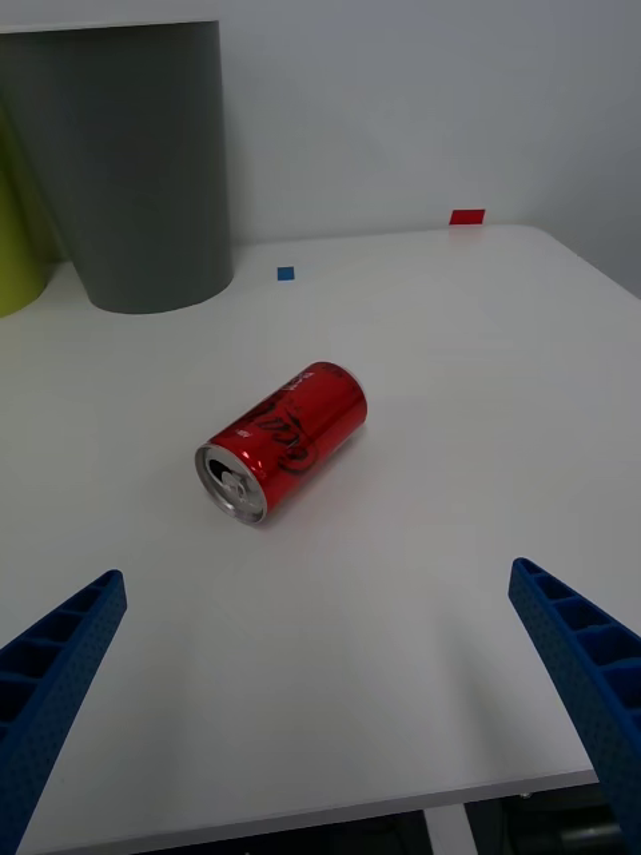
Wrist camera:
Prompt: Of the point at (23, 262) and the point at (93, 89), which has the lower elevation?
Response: The point at (23, 262).

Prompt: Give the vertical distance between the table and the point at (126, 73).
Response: Around 198 mm.

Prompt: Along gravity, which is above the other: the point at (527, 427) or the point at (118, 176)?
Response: The point at (118, 176).

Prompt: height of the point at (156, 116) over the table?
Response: Around 168 mm.

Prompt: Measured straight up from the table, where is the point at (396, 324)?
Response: Around 0 mm.

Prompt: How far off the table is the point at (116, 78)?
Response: Around 195 mm.

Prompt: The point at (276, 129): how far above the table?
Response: Around 126 mm.

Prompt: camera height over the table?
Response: Around 226 mm.

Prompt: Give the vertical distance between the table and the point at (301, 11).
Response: Around 230 mm.

